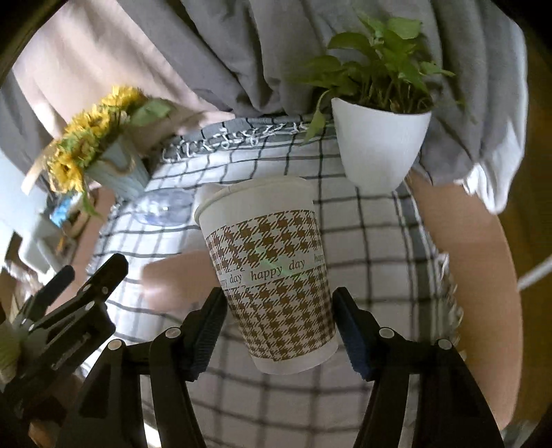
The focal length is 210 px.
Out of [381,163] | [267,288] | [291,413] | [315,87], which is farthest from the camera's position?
[315,87]

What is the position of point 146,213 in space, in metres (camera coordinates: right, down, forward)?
(-0.228, -0.040, 0.315)

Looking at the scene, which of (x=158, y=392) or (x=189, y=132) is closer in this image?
(x=158, y=392)

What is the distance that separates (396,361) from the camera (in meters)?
0.06

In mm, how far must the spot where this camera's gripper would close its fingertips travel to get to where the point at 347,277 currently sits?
150

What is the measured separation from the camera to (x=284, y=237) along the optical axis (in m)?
0.09

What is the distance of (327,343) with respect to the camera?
95mm

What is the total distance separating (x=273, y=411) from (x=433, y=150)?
45.5 cm

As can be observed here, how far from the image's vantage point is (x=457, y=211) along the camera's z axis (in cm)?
26.3

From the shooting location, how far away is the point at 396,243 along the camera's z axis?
257mm

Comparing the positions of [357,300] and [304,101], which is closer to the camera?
[357,300]

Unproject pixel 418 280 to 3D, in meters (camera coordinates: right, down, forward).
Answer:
(0.178, 0.056, 0.225)

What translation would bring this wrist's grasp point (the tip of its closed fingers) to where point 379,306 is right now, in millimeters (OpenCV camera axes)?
(120, 47, 95)

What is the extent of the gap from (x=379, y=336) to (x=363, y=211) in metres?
0.25

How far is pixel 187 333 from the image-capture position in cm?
7.4

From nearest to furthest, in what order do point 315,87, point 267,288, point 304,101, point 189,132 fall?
point 267,288, point 315,87, point 304,101, point 189,132

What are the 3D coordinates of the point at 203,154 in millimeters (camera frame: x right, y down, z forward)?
(-177, -191, 449)

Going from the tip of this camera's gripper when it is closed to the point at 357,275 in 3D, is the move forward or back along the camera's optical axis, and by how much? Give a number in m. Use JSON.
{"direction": "forward", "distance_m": 0.121}

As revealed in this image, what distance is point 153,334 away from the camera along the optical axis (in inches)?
10.22

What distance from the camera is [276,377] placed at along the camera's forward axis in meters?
0.21

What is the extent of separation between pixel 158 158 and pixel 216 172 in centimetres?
21.9

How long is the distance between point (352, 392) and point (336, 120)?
32.9 cm

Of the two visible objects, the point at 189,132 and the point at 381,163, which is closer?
the point at 381,163

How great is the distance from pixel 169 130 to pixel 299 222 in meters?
0.54

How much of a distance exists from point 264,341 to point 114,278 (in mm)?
118

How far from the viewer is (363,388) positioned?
7.07 inches

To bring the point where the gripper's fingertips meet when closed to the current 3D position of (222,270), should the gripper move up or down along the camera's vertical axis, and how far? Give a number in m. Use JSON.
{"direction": "up", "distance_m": 0.020}
